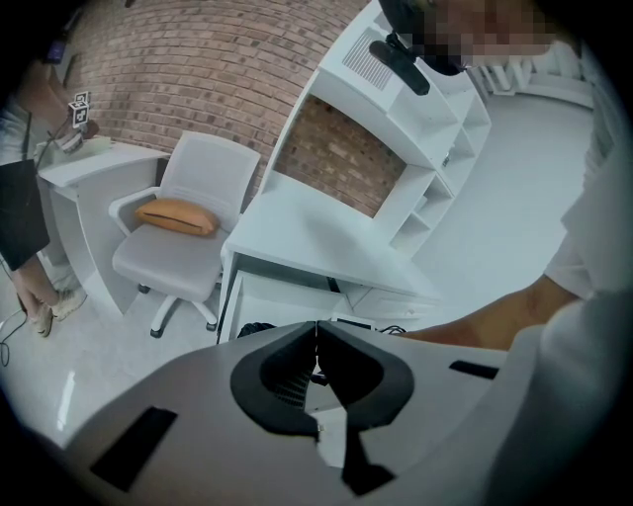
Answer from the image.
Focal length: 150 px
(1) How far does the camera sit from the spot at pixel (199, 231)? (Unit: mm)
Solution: About 557 millimetres
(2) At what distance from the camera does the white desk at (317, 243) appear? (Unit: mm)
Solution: About 406 millimetres
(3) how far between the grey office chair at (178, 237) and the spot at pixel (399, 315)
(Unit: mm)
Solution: About 1019 millimetres
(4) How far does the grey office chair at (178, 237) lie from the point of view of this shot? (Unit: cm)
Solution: About 53.2 centimetres
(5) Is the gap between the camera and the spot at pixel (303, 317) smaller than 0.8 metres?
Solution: Yes
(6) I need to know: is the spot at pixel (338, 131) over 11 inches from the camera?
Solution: Yes
